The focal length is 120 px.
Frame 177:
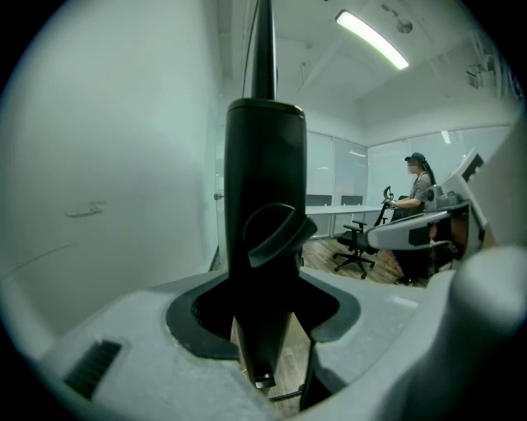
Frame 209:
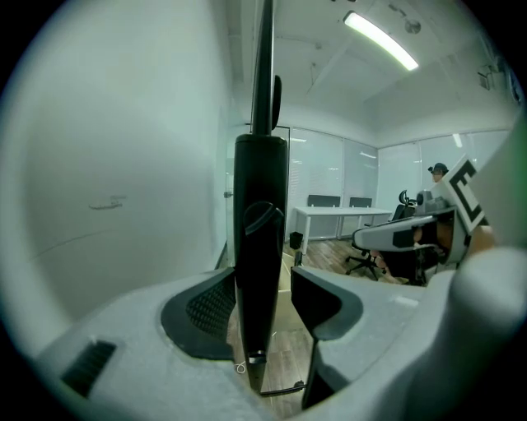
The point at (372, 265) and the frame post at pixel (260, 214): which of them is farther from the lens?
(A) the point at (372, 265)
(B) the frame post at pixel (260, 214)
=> A
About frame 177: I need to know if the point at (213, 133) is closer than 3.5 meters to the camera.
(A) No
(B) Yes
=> B
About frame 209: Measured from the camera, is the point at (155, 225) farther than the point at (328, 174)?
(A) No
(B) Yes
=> A
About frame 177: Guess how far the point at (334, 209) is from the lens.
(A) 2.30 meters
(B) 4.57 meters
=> A
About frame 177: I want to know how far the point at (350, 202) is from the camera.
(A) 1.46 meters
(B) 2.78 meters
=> B
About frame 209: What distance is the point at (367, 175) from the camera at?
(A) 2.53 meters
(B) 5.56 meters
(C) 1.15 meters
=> A
